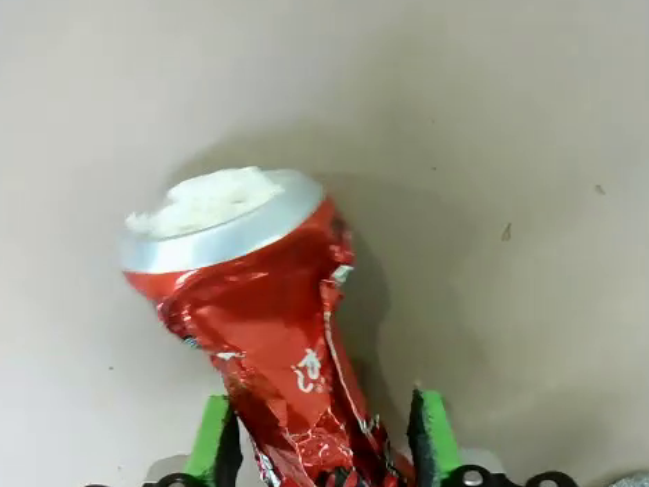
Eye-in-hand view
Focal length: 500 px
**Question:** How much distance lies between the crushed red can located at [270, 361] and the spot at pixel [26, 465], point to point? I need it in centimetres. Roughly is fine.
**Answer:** About 16 centimetres

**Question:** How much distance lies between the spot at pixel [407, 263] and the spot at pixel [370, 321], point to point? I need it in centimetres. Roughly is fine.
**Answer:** About 2 centimetres

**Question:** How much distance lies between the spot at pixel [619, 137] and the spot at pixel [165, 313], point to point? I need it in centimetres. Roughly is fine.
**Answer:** About 14 centimetres

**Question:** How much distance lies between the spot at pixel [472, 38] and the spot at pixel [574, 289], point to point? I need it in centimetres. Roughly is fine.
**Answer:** About 9 centimetres

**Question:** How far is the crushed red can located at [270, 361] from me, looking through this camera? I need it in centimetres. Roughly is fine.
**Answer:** About 11 centimetres

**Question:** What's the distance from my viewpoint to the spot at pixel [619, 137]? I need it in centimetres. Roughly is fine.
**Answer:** About 14 centimetres

